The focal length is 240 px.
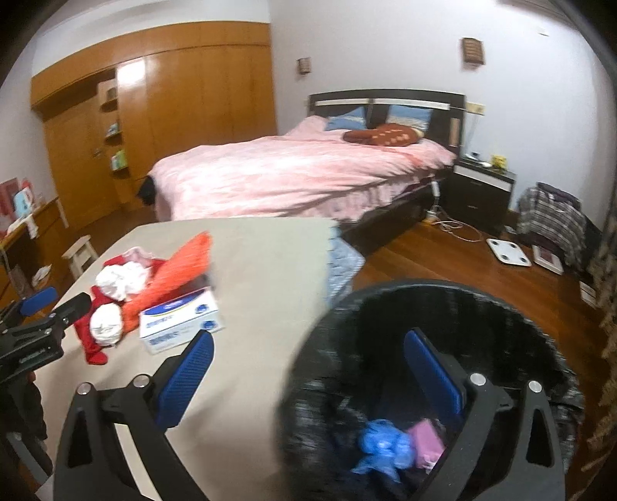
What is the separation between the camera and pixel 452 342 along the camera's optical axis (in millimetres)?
286

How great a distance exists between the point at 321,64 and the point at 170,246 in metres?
3.06

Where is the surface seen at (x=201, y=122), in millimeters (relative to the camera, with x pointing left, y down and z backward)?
(1476, -1937, -2603)

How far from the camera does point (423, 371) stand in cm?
8.3

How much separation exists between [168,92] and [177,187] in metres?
2.70

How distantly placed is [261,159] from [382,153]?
0.68 m

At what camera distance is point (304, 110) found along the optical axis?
9.234 feet

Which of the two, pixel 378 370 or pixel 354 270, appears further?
pixel 354 270

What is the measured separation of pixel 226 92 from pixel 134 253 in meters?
3.49

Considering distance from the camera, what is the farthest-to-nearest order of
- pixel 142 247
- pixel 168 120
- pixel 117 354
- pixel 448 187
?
pixel 168 120 > pixel 448 187 > pixel 142 247 > pixel 117 354

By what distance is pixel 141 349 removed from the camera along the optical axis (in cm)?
23.3

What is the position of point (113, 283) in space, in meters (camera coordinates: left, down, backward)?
(0.261, 0.028, -0.236)

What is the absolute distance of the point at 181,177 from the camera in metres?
0.78

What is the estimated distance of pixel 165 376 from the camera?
0.224ft

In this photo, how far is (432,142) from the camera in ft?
5.34

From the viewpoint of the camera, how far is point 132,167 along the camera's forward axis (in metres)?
2.23

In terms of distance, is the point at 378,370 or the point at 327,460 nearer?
the point at 327,460

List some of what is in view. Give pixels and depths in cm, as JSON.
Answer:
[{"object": "scale", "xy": [509, 253], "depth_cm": 117.6}, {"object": "black-lined trash bin", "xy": [482, 320], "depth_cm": 26.5}, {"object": "pink bed", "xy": [300, 173], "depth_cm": 85.7}, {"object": "dark nightstand", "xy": [482, 189], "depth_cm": 131.4}]
